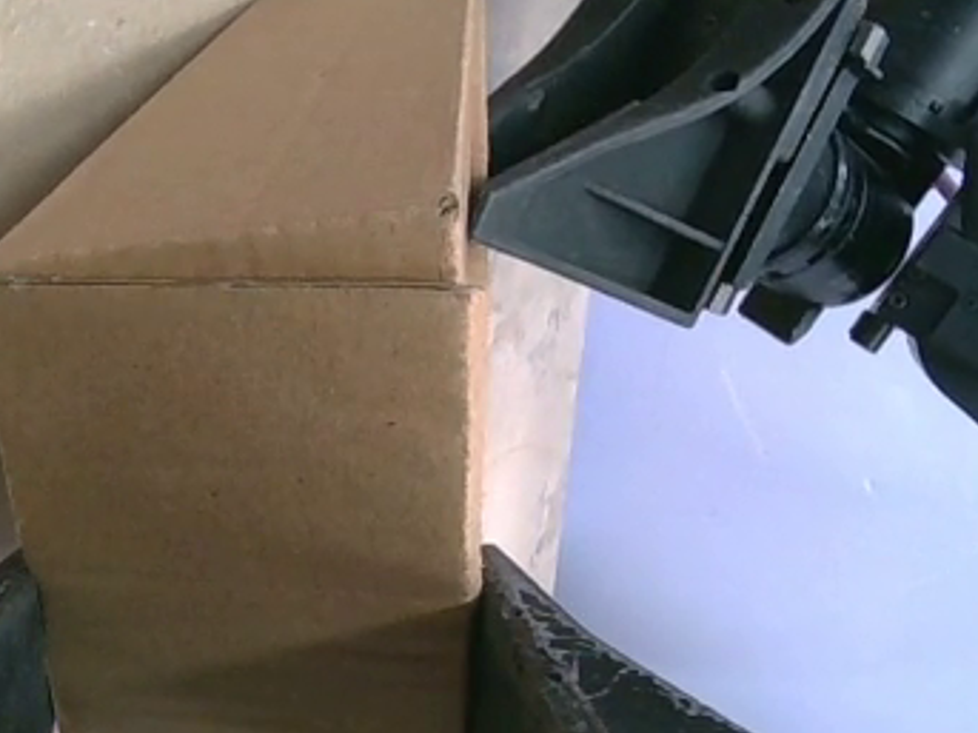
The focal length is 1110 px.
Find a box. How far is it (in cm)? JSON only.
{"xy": [232, 329], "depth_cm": 11.5}
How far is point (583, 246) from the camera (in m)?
0.290
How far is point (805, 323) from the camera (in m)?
0.404
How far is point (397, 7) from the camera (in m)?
0.231
